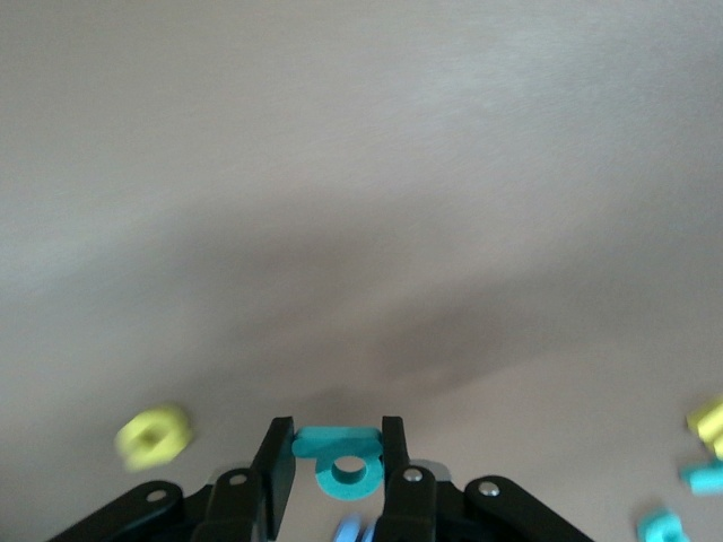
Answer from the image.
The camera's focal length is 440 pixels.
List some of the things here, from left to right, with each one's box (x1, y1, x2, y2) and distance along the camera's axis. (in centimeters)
1. yellow plastic part: [115, 404, 192, 471]; 21.3 cm
2. blue plastic part: [293, 427, 383, 500]; 15.2 cm

